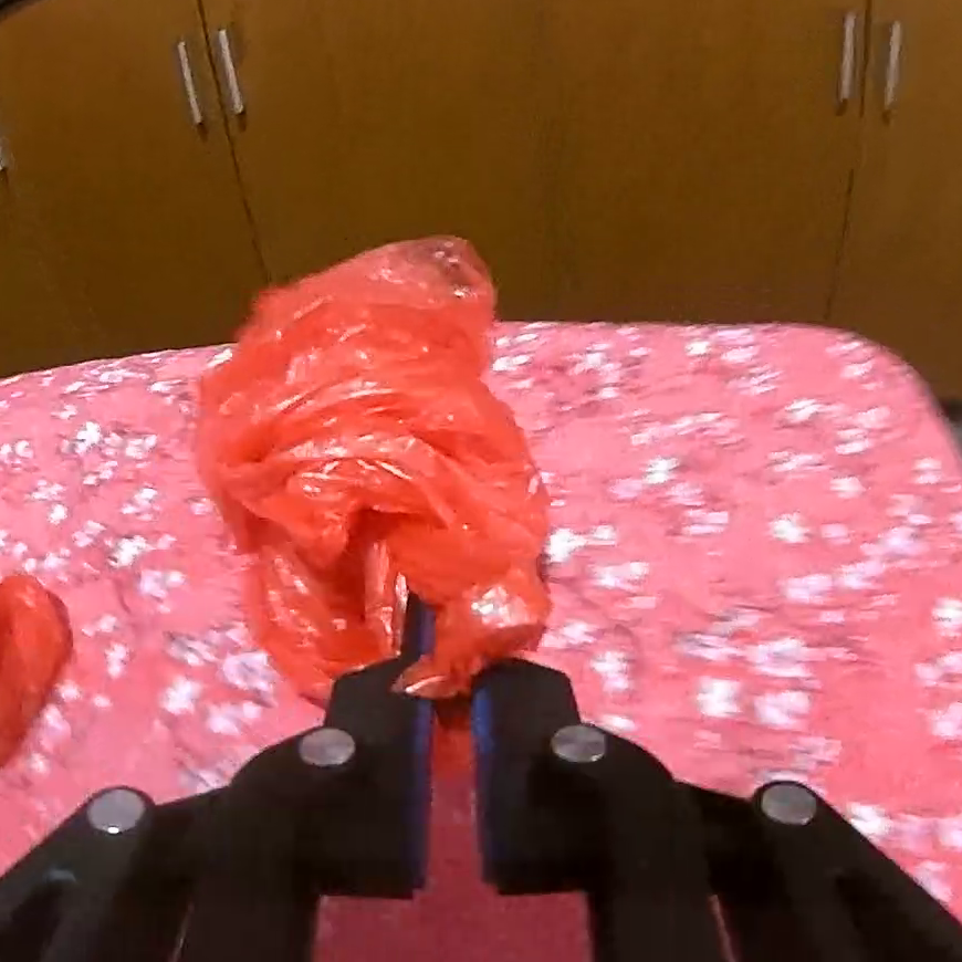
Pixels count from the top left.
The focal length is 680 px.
Along the viewing direction, how far away is the red plastic bag near <357, 452>? 4.7in
Check whether the red plastic bag near <357, 452> measures more than 4in from side to side. No
Find the depth of the red patterned cloth near <787, 583>. 6.4in
